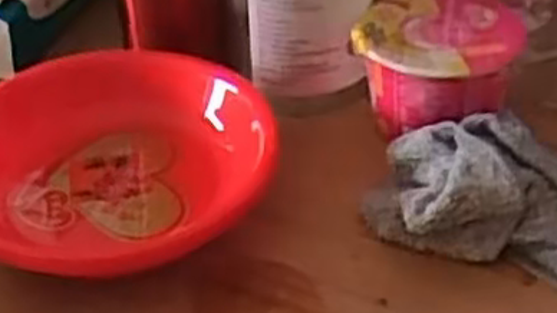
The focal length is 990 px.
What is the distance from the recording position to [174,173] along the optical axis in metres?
0.57

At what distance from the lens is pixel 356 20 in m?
0.62

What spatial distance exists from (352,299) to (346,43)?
0.18 m

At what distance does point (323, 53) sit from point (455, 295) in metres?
0.18

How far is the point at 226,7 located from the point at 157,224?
0.20 m

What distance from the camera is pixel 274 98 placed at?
0.64 metres

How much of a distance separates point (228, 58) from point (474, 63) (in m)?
0.22

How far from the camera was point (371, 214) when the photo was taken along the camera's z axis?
1.836 ft

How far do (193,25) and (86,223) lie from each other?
0.21m

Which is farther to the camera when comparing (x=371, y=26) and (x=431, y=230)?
(x=371, y=26)

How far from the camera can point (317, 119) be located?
0.63 meters

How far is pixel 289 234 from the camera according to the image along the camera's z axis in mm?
553

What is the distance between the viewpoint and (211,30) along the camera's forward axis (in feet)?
2.32

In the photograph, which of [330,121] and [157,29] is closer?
[330,121]

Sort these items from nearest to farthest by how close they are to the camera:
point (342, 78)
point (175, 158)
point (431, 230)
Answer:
point (431, 230) → point (175, 158) → point (342, 78)

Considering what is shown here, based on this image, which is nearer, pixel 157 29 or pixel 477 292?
pixel 477 292

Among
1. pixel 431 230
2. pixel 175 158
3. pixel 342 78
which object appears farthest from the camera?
pixel 342 78

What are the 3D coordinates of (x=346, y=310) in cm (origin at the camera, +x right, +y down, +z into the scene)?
(3.5, 7.9, 51.2)

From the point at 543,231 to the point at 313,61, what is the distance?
0.18 meters

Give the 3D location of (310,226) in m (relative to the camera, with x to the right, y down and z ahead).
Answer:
(0.018, 0.039, 0.558)

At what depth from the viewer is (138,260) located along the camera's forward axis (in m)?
0.49

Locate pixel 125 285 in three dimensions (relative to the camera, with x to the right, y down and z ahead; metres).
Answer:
(-0.081, 0.068, 0.525)

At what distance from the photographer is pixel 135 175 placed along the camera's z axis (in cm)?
58.1
